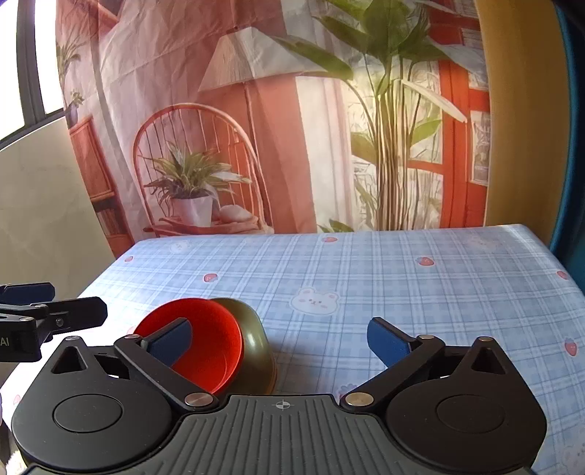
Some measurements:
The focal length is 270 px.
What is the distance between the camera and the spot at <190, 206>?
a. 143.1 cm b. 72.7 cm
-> b. 72.7 cm
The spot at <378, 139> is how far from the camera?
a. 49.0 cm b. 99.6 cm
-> a. 49.0 cm
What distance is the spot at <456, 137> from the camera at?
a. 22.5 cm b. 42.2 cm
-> b. 42.2 cm
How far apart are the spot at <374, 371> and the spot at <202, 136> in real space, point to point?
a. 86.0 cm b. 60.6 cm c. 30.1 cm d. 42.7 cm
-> b. 60.6 cm
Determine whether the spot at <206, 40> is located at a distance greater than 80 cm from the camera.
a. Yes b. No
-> b. No
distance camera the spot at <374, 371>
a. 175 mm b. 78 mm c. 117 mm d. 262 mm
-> d. 262 mm
